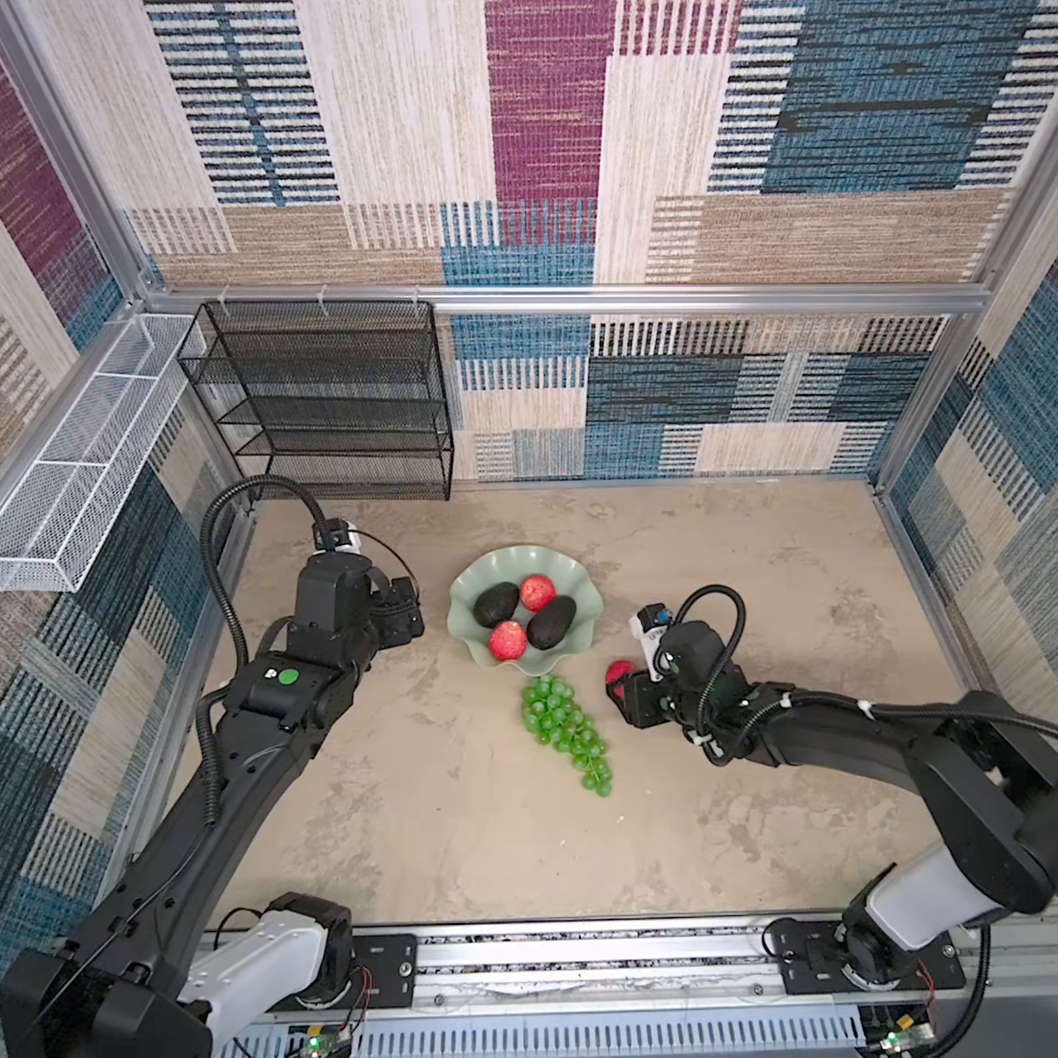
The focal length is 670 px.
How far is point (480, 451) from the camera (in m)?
1.215
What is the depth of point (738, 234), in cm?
91.8
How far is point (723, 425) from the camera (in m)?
1.191
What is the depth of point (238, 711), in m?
0.517
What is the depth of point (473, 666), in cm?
93.7
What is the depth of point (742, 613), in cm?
75.3
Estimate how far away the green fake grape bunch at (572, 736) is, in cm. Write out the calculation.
True size ≈ 17.6 cm
Opposite edges: (531, 682), (612, 790)
Size in pixels = sqrt((612 - 531)^2 + (790 - 682)^2) = 135 px
Depth = focal length * true size / size in pixels = 670 * 17.6 / 135 = 87.3 cm
